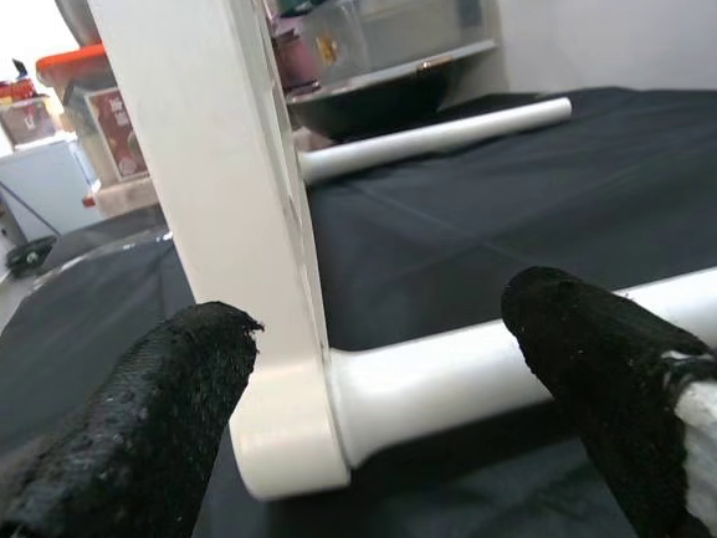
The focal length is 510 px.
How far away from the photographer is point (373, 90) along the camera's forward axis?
2.832 ft

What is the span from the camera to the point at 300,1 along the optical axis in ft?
2.835

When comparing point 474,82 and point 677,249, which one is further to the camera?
point 474,82

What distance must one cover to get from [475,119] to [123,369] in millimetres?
649

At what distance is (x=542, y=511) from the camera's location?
0.160 meters

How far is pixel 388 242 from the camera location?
0.411 m

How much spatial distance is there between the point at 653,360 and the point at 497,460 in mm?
132

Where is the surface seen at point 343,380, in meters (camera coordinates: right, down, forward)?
(-0.005, 0.041, 0.185)

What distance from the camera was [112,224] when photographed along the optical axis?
733 mm

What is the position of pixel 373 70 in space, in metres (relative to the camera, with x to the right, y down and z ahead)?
(0.026, -0.340, 0.859)

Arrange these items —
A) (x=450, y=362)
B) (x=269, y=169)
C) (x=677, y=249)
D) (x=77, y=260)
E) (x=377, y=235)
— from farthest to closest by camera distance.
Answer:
(x=77, y=260) > (x=377, y=235) > (x=677, y=249) > (x=450, y=362) > (x=269, y=169)

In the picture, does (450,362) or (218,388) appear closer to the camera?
(218,388)

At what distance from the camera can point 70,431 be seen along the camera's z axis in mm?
61

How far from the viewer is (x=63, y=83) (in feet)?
3.331

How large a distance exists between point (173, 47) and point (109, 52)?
0.018 m

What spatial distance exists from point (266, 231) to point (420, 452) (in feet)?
0.341

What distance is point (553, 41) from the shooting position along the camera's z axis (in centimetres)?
80.4

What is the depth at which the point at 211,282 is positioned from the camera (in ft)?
0.523

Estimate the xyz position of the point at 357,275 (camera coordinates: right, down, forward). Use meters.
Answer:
(-0.001, 0.004, 0.367)

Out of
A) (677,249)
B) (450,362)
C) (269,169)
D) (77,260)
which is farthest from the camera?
(77,260)

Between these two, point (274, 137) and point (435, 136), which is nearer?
point (274, 137)

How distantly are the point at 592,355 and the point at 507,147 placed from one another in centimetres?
56.2

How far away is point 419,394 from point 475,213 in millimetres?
271
